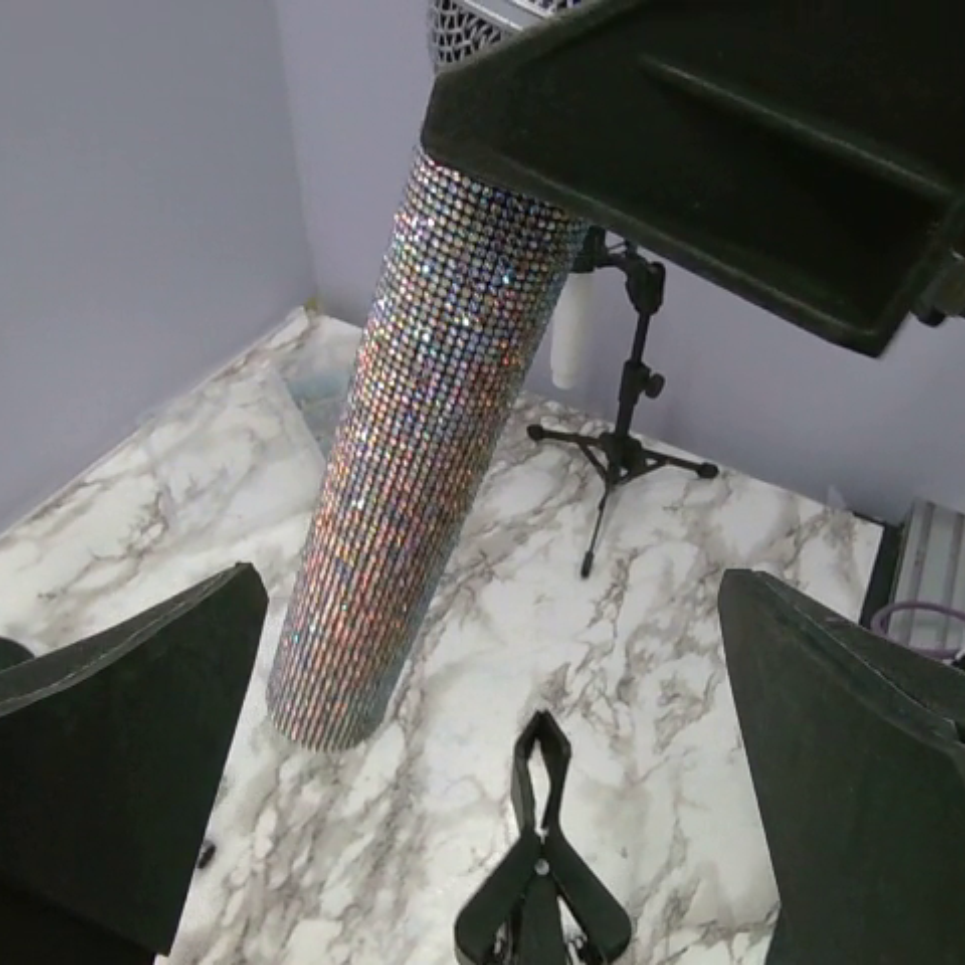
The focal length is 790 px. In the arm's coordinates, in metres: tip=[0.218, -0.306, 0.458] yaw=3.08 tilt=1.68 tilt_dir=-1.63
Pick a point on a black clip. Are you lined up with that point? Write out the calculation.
Black clip: at (509, 923)
Where the gripper would land, going straight down: (486, 861)
Error right in the image: about 0.007 m
Error up in the image: about -0.016 m
Image right, in the arm's axes = (cos(yaw), sin(yaw)) = (cos(3.08), sin(3.08)) = (-0.998, 0.062)
Image up, in the arm's axes = (-sin(yaw), cos(yaw)) = (-0.062, -0.998)
Move = error right * image right + error up * image up = 0.007 * (-0.998, 0.062) + (-0.016) * (-0.062, -0.998) = (-0.006, 0.016) m
New position = tip + move = (0.218, -0.306) + (-0.006, 0.016) = (0.212, -0.290) m
Length of the move = sqrt((-0.006)^2 + 0.016^2) = 0.017 m
Lined up (within 0.02 m)? 0.017 < 0.02, so yes
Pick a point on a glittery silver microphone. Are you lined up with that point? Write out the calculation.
Glittery silver microphone: at (477, 262)
Where the gripper would land, going straight down: (486, 861)
Error right in the image: about -0.006 m
Error up in the image: about 0.049 m
Image right, in the arm's axes = (cos(yaw), sin(yaw)) = (cos(3.08), sin(3.08)) = (-0.998, 0.062)
Image up, in the arm's axes = (-sin(yaw), cos(yaw)) = (-0.062, -0.998)
Move = error right * image right + error up * image up = -0.006 * (-0.998, 0.062) + 0.049 * (-0.062, -0.998) = (0.003, -0.049) m
New position = tip + move = (0.218, -0.306) + (0.003, -0.049) = (0.221, -0.355) m
Length of the move = sqrt(0.003^2 + (-0.049)^2) = 0.049 m
Lined up (within 0.02 m)? 0.049 >= 0.02, so no
